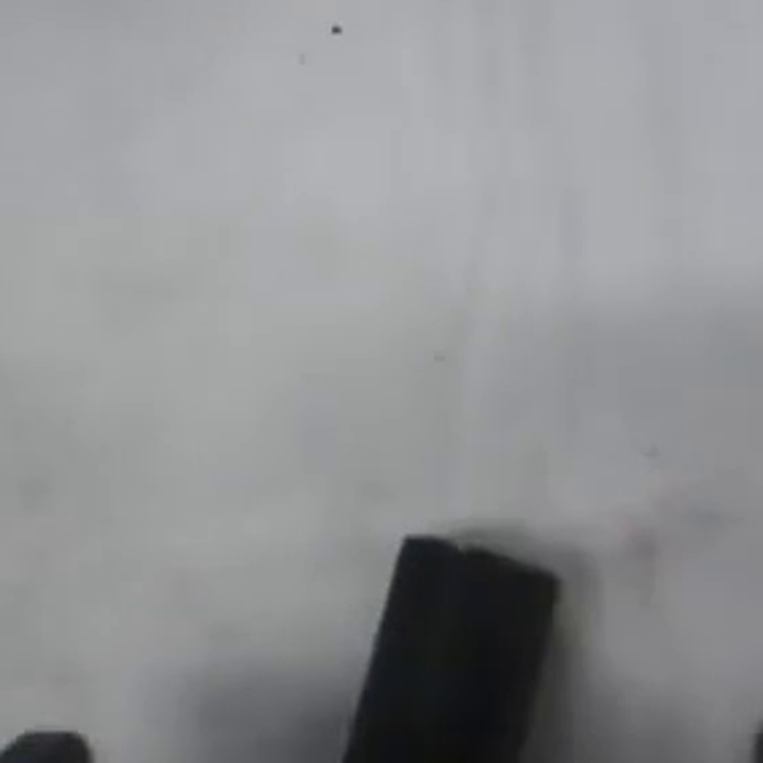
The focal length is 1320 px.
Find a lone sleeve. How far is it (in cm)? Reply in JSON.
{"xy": [440, 707], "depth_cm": 13.5}
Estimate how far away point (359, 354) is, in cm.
15.6
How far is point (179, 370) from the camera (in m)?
0.156
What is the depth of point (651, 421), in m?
0.155
